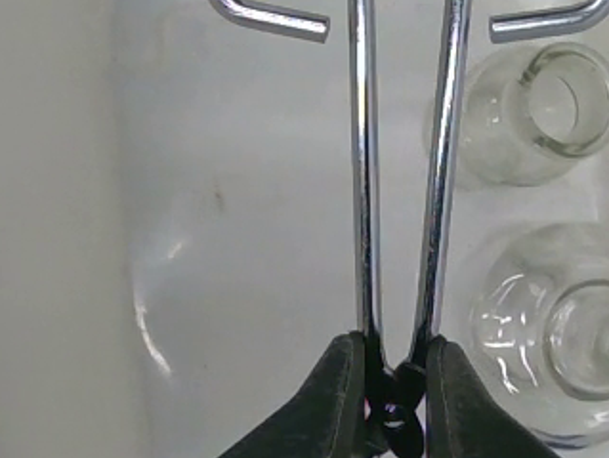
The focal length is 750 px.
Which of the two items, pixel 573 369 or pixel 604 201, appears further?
pixel 604 201

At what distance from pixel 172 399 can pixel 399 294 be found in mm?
92

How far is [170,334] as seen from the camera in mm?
278

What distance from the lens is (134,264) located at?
277 millimetres

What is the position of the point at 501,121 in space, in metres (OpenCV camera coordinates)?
(0.061, -0.033, 0.227)

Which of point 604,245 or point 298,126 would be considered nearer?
point 604,245

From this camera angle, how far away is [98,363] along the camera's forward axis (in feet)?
0.901

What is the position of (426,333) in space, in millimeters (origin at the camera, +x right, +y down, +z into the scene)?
(23, 20, 140)

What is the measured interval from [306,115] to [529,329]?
11.5 centimetres

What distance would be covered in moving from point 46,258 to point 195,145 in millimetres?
65

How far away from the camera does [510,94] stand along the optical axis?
0.217 metres

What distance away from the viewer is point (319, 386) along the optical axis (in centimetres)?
11.3

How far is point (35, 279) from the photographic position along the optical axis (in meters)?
0.273

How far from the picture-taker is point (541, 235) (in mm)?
274

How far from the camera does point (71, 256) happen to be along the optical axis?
0.275 metres

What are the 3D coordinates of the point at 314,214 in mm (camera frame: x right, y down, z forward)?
(4, -5, 285)

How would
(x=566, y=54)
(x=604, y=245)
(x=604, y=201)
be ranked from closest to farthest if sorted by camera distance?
(x=566, y=54) → (x=604, y=245) → (x=604, y=201)

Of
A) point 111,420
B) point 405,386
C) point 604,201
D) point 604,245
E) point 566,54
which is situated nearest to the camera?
point 405,386

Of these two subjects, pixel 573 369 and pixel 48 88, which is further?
pixel 48 88

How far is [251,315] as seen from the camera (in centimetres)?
28.1

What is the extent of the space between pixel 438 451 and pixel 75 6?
0.778 ft

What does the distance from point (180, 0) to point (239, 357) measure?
0.430 ft

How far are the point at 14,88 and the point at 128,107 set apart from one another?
3.8cm
